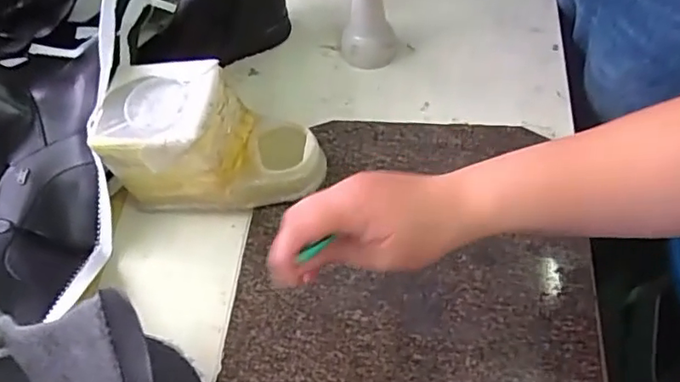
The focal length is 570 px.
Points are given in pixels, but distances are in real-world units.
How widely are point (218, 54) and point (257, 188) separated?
24.3 centimetres

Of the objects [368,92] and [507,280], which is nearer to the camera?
[507,280]

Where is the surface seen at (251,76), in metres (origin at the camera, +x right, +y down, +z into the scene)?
(-0.113, -0.145, 0.734)

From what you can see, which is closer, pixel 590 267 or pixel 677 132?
pixel 677 132

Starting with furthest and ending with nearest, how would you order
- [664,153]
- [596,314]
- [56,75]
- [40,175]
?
[56,75] > [40,175] > [596,314] > [664,153]

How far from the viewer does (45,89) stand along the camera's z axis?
674 millimetres

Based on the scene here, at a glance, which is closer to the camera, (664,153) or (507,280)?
(664,153)

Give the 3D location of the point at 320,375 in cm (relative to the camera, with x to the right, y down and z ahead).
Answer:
(-1.8, 16.7, 51.7)

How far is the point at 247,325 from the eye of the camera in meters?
0.548

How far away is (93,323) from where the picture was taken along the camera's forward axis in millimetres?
376

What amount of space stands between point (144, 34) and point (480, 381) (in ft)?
2.033

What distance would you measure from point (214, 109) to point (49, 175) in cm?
21.5

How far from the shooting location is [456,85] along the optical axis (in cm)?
70.6

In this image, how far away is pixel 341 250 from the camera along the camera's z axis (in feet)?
1.182

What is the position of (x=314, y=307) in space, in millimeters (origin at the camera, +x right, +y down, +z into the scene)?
(-25, 112, 551)

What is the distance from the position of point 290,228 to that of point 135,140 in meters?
0.258

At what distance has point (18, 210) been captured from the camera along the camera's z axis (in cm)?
62.0

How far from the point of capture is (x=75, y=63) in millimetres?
737

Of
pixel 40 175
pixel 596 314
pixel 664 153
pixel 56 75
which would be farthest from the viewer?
pixel 56 75

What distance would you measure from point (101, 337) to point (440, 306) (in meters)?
0.301

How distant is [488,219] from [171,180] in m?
0.341

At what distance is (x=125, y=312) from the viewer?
368 mm

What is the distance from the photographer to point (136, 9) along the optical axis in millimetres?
650
